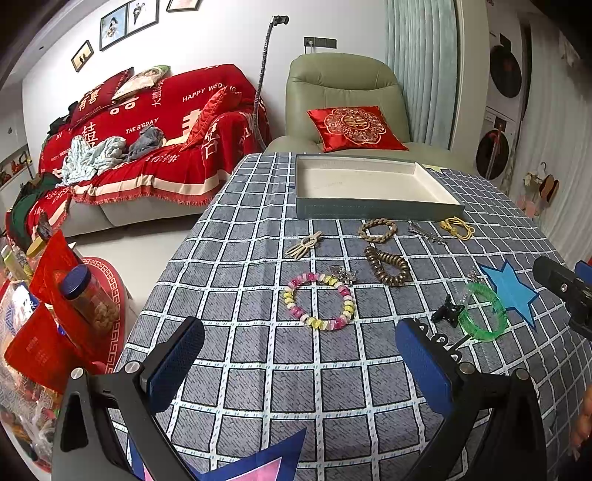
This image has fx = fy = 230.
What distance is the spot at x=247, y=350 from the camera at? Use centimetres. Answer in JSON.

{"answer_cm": 18.3}

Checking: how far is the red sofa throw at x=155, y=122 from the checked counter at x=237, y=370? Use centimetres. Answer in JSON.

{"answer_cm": 175.1}

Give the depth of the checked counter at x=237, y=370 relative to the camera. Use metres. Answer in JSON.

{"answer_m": 0.169}

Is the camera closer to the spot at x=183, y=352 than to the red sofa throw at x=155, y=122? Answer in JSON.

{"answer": true}

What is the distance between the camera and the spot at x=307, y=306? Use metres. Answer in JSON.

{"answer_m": 0.218}

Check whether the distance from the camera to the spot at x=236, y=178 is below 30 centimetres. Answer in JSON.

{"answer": false}

